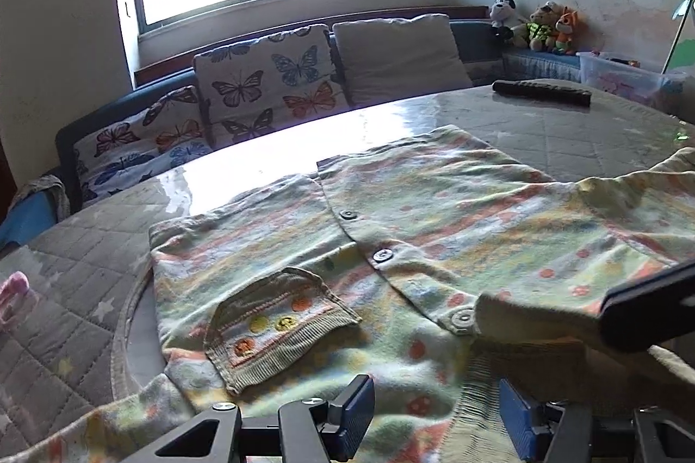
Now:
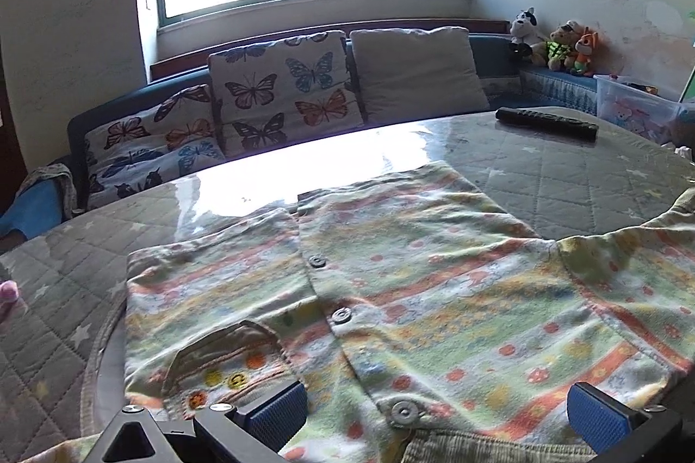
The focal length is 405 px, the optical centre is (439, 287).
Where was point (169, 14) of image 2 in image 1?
[149, 21]
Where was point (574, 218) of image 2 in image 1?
[584, 168]
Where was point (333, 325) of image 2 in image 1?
[376, 264]
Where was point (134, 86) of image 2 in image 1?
[119, 93]
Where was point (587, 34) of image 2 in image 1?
[566, 13]
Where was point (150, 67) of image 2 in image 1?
[134, 73]
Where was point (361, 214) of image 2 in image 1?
[383, 173]
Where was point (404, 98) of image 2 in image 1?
[390, 86]
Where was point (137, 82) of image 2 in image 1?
[123, 89]
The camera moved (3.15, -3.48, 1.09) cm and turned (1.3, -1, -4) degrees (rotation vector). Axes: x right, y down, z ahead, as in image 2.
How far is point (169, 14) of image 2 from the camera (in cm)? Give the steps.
In image 1: (149, 21)
Lens distortion: too large to triangulate
Depth by eye ~ 161.6 cm
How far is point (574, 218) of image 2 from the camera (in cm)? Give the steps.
In image 1: (584, 168)
Lens distortion: too large to triangulate
Depth by eye ~ 35.9 cm
